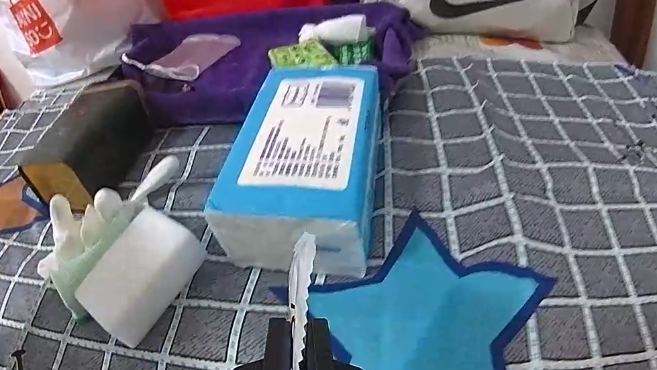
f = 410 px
### the tissue pack @ (300, 166) how wide
3.6 in

### Which has more distance from the camera: the tissue pack @ (300, 166) or the white plastic bag?
the white plastic bag

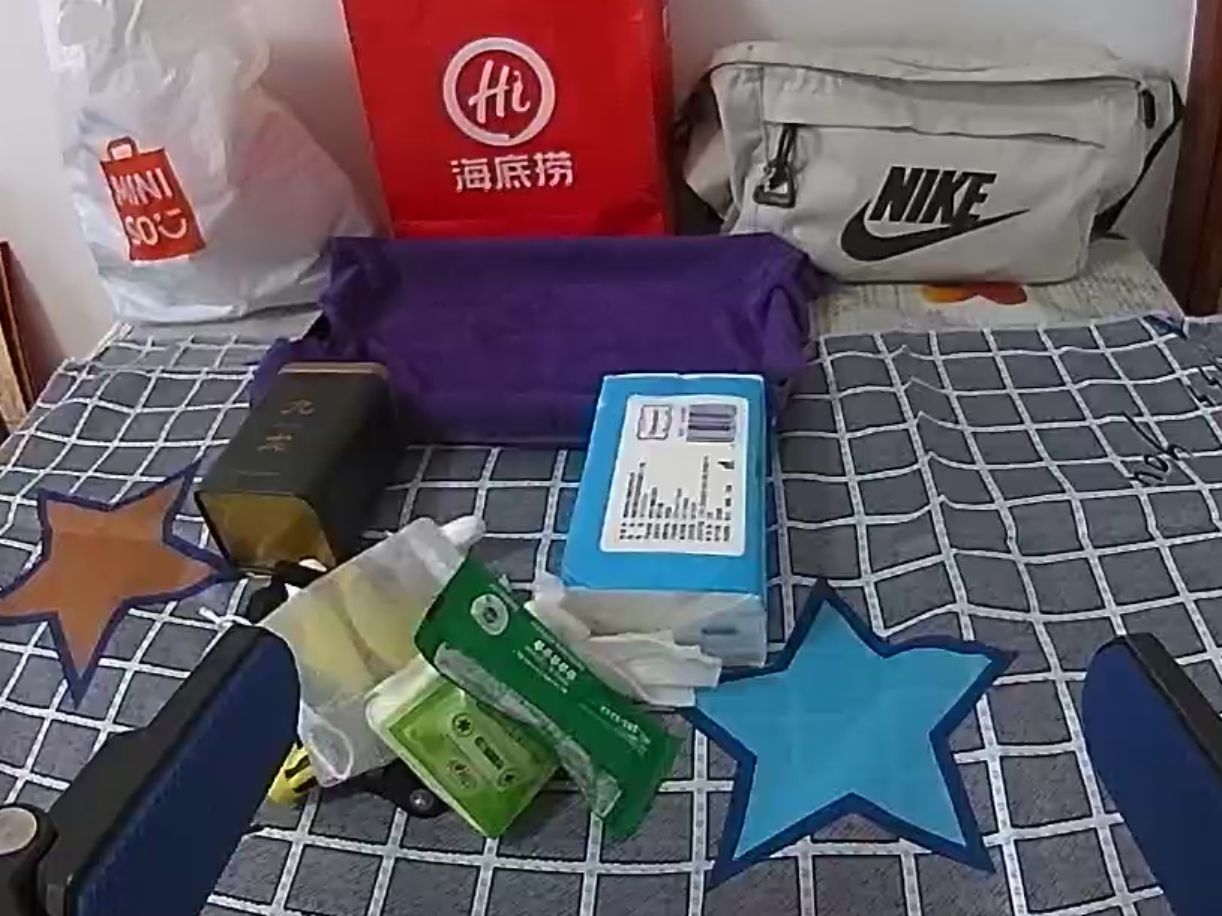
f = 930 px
### the blue-and-white tissue brick how wide
3.5 in

### Which has more distance from the camera: the blue-and-white tissue brick or the red paper bag @ (510, 50)?
the red paper bag

